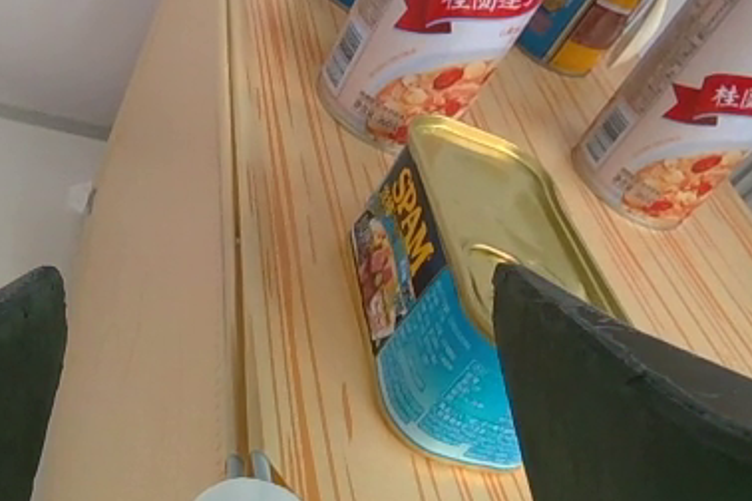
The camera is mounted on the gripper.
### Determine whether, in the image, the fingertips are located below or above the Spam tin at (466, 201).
below

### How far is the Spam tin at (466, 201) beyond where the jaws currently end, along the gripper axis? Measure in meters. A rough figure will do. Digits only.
0.06

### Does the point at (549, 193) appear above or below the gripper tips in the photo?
above

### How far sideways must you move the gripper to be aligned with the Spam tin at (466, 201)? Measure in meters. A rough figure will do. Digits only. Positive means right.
+0.05

